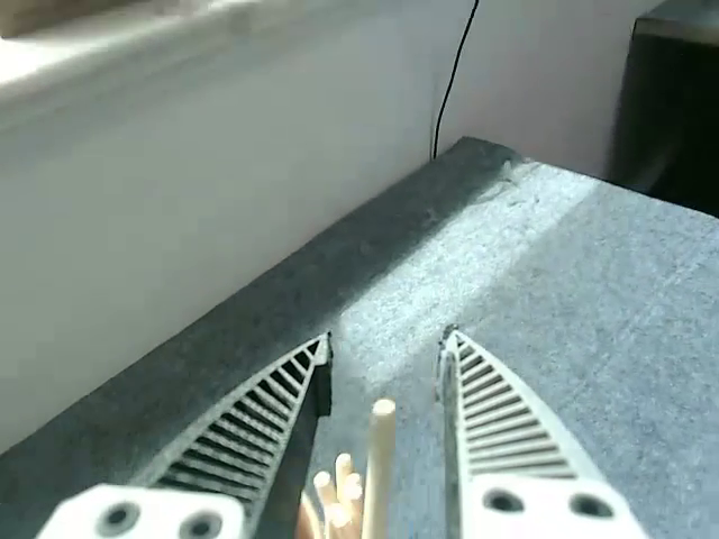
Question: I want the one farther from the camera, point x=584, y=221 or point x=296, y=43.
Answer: Point x=584, y=221

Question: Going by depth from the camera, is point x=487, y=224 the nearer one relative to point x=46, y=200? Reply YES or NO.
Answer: NO

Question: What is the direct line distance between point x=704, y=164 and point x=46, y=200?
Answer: Around 154.4 cm

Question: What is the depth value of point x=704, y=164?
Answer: Around 136.1 cm

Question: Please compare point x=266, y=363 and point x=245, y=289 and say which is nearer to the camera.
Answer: Point x=266, y=363

